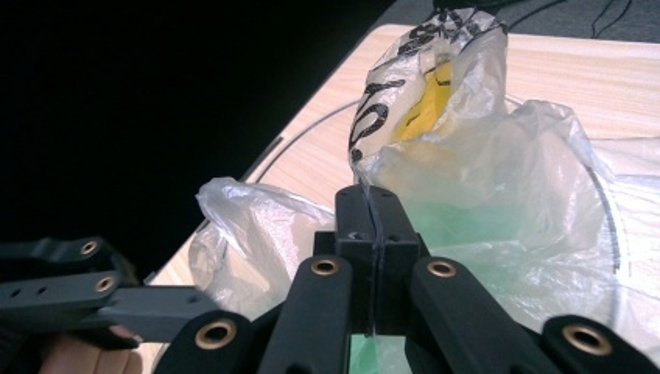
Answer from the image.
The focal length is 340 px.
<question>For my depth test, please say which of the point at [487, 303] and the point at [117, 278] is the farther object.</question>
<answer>the point at [117, 278]</answer>
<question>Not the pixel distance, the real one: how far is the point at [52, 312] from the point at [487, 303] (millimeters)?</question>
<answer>137 mm</answer>
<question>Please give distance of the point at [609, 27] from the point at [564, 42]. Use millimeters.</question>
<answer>1134 mm</answer>
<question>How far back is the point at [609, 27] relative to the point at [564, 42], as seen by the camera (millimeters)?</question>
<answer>795 mm</answer>
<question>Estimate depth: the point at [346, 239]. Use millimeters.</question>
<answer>79 mm</answer>
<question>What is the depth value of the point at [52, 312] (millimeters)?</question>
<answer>115 mm</answer>
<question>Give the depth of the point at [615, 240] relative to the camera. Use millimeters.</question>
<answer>224 mm</answer>
